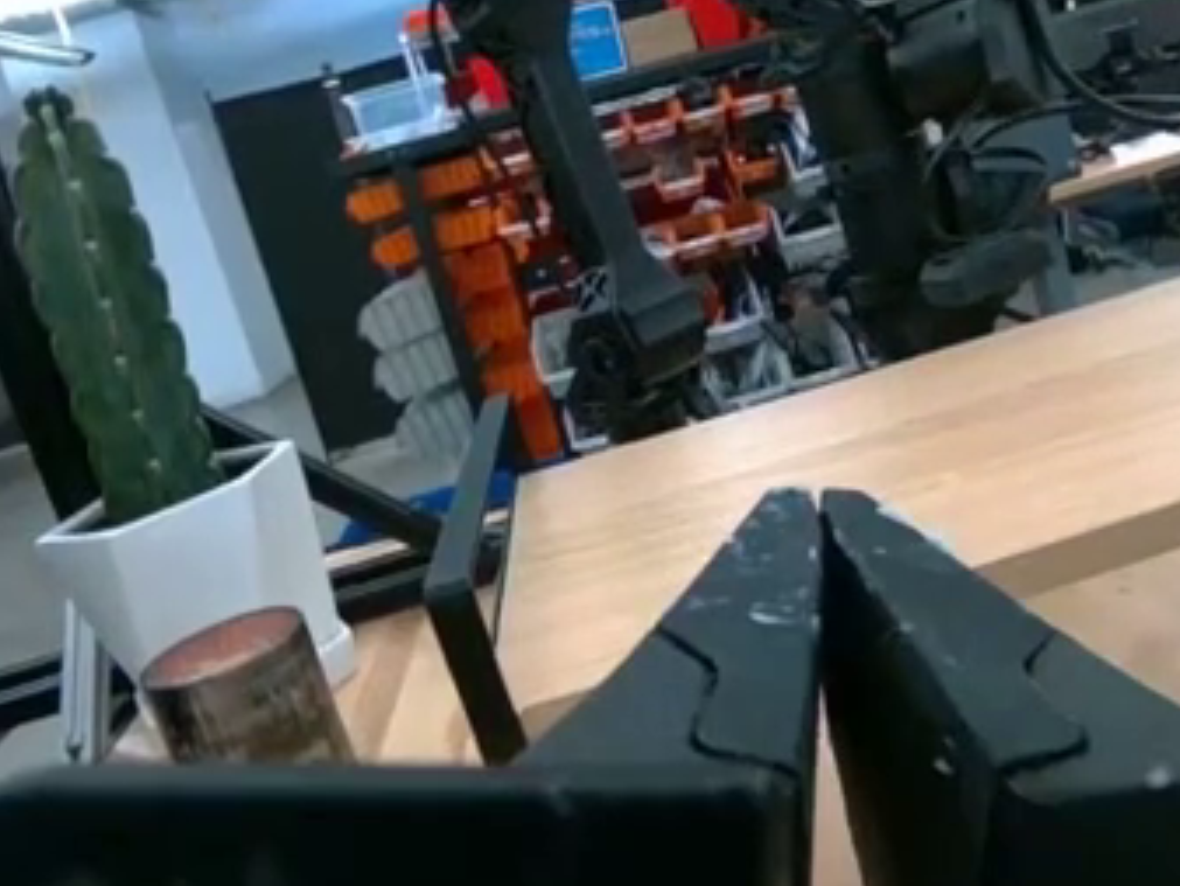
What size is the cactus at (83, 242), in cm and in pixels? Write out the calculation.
True size ≈ 23.7 cm
Opposite edges: (34, 92), (170, 504)
Size in the image = √((170 − 34)² + (504 − 92)²) = 434 px
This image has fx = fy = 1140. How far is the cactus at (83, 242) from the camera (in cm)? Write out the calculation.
Distance = focal length × true size ÷ size in the image = 1140 × 23.7 ÷ 434 = 62.3 cm
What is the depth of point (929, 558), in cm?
8.9
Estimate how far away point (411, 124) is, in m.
2.977
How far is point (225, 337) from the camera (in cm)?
501.9
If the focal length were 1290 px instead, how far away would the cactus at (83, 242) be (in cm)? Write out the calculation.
Distance = focal length × true size ÷ size in the image = 1290 × 23.7 ÷ 434 = 70.4 cm
